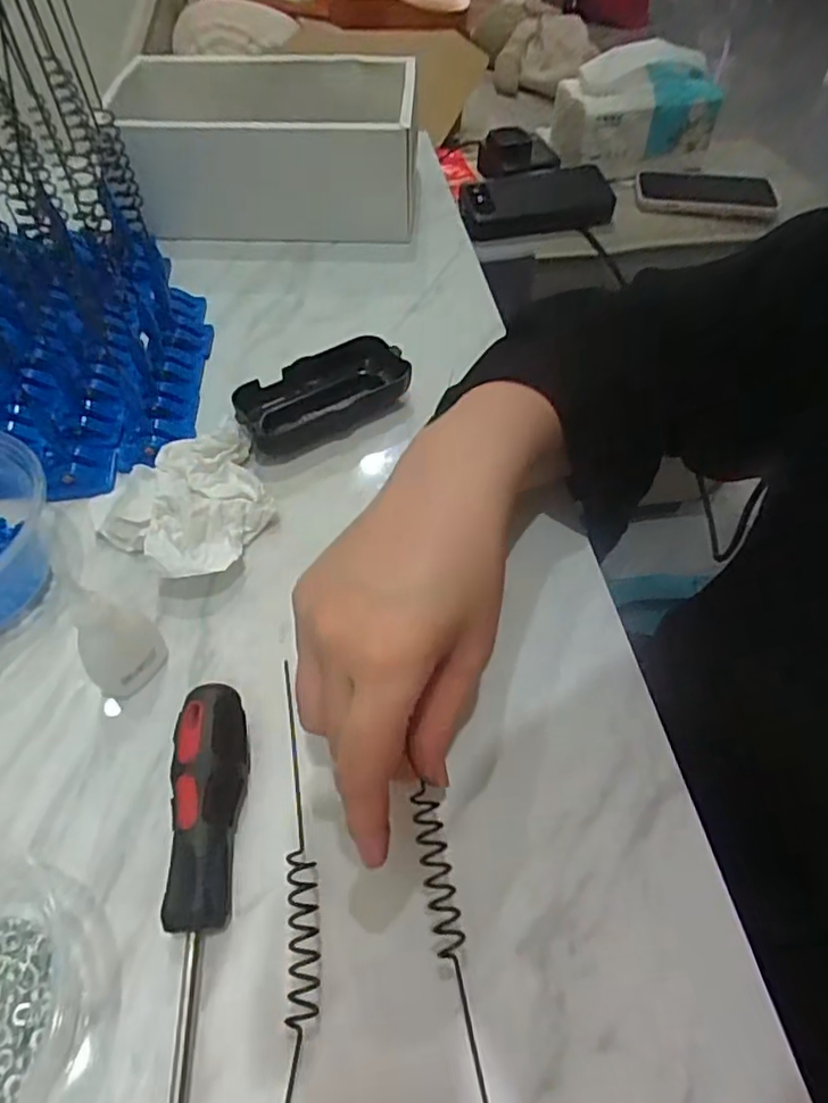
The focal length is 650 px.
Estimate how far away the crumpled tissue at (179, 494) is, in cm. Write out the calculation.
Edge pixels: (103, 540), (245, 433)
True size: about 9.8 cm
Size in pixels = sqrt((245 - 103)^2 + (540 - 433)^2) = 178 px
Depth = focal length * true size / size in pixels = 650 * 9.8 / 178 = 35.8 cm
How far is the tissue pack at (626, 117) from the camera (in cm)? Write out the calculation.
Edge pixels: (553, 105), (721, 105)
True size: about 17.7 cm
Size in pixels = 721 - 553 = 168 px
Depth = focal length * true size / size in pixels = 650 * 17.7 / 168 = 68.5 cm
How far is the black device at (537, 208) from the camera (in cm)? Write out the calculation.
Edge pixels: (460, 212), (614, 194)
True size: about 16.3 cm
Size in pixels = sqrt((614 - 460)^2 + (212 - 194)^2) = 155 px
Depth = focal length * true size / size in pixels = 650 * 16.3 / 155 = 68.4 cm
